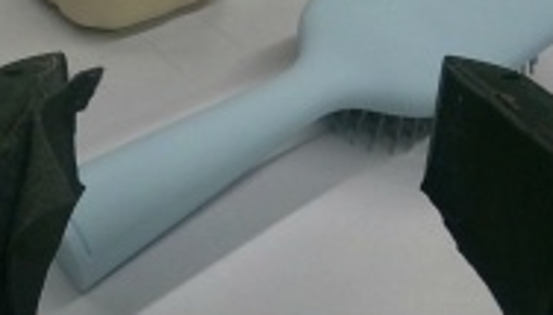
In this picture, how far from the camera is the spot at x=139, y=275? [centimeters] No need to be exact. Say it as you would aloud. -> Eighteen centimetres
Which is further off, the spot at x=310, y=219 or the spot at x=480, y=154? -> The spot at x=310, y=219
Need to know the nearer one: the spot at x=322, y=245 or the spot at x=551, y=228. -> The spot at x=551, y=228
Based on this photo, what's the distance between the spot at x=310, y=219 and the spot at x=480, y=154? [centimeters] No need to be exact. Say it as you would aloud. -> Eleven centimetres
What depth would a depth sensor at the camera report for the spot at x=313, y=210? [centimeters] No need to be exact. Say it as you would aloud. -> Twenty-one centimetres
need distance the spot at x=25, y=119 to the spot at x=139, y=275
[centimeters] No need to be exact. Say it as you would aloud. -> Ten centimetres
Estimate, in the real 3D scene, the distance from the spot at x=551, y=228 to the spot at x=322, y=245. [centimeters] No need to be exact. Say it as you would aloud. -> Twelve centimetres
What depth would a depth sensor at the camera report for the spot at x=25, y=119? [centimeters] No need to be exact. Say it as you would aloud. -> Nine centimetres
